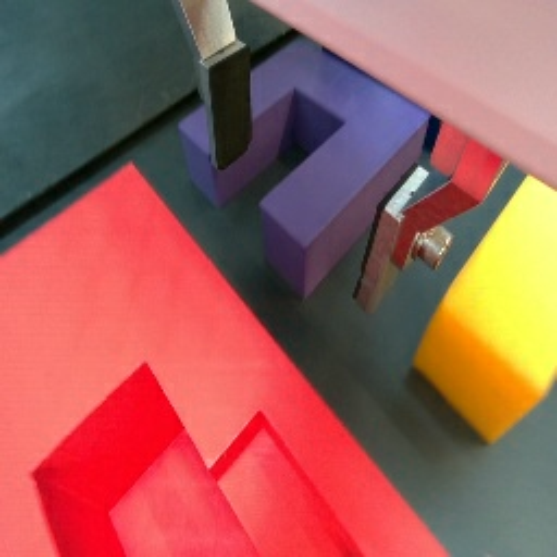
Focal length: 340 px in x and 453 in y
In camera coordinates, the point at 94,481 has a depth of 4.3 in.
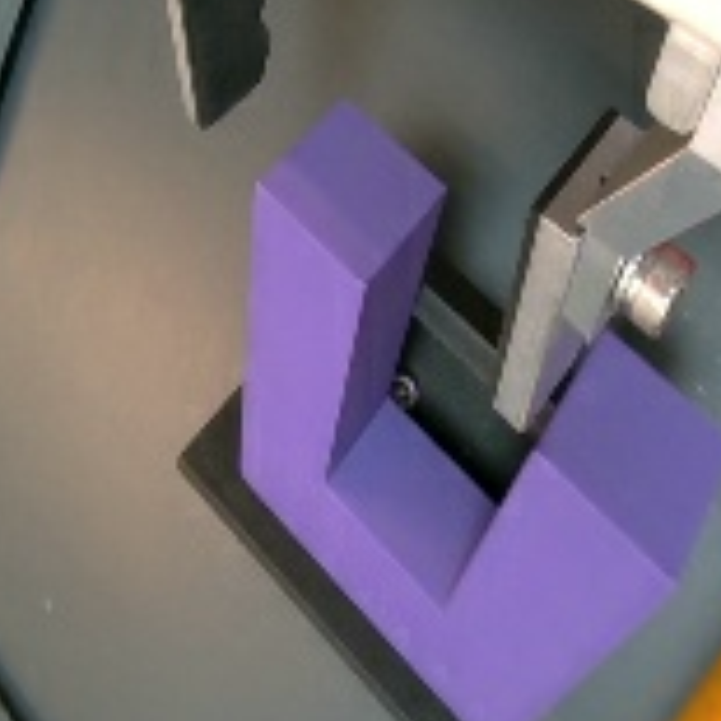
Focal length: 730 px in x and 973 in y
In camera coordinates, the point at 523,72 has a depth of 8.7 in.
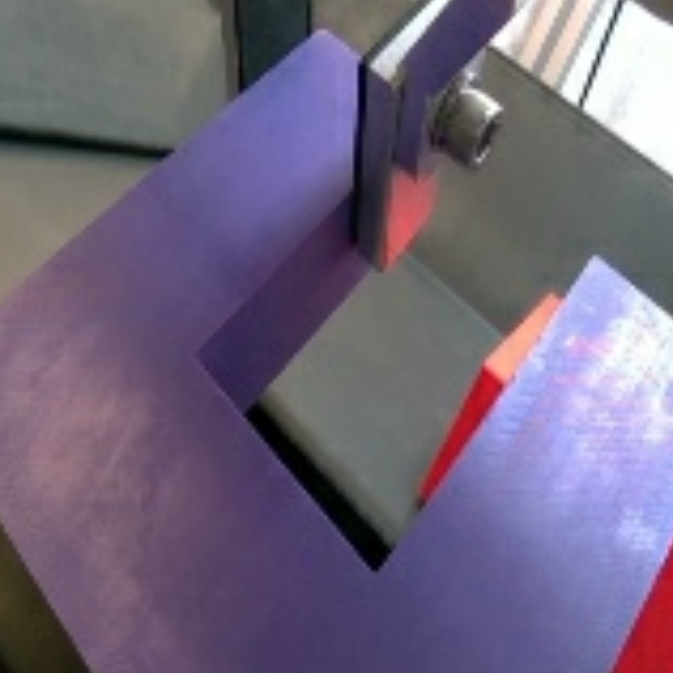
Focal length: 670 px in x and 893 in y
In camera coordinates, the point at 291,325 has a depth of 7.7 in.
